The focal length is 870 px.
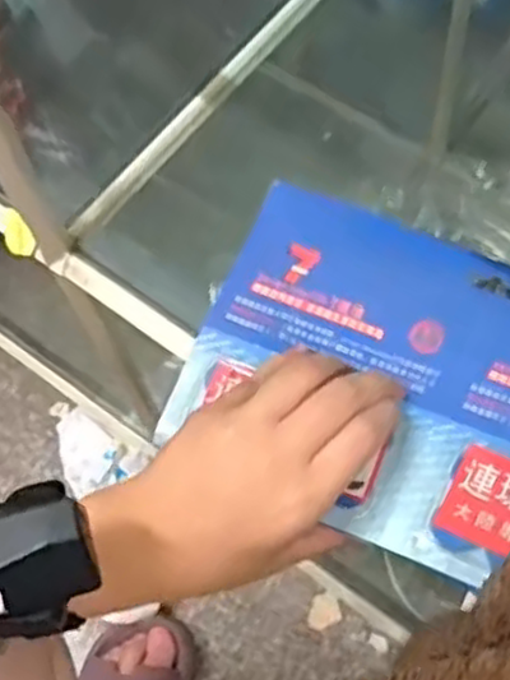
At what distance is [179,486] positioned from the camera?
33.9 centimetres

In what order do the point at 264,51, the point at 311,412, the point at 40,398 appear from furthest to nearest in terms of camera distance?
the point at 40,398 > the point at 264,51 > the point at 311,412

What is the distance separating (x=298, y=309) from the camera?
0.42 metres

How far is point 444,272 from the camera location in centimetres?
42.0

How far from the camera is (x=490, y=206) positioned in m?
0.81

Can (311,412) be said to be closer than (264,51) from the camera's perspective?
Yes

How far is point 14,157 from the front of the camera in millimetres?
387

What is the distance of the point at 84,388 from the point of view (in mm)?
885

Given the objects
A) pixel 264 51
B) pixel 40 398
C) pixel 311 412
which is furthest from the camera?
pixel 40 398

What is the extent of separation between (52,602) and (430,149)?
642 mm

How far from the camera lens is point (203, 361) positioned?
416 millimetres

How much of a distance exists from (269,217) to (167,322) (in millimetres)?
79

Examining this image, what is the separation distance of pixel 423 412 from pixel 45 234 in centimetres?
20.1

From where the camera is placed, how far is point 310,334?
16.41 inches

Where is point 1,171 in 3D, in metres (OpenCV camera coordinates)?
(-0.108, -0.070, 0.387)

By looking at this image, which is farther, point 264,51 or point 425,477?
point 264,51

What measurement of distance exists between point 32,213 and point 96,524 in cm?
15.6

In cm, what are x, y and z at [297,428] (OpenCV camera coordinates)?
(1.7, 3.6, 34.8)

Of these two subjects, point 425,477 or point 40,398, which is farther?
point 40,398

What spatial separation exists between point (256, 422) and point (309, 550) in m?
0.07

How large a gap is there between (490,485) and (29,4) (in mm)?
819

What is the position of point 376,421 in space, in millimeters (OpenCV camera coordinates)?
(50, 34, 356)

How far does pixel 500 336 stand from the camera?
1.311 ft
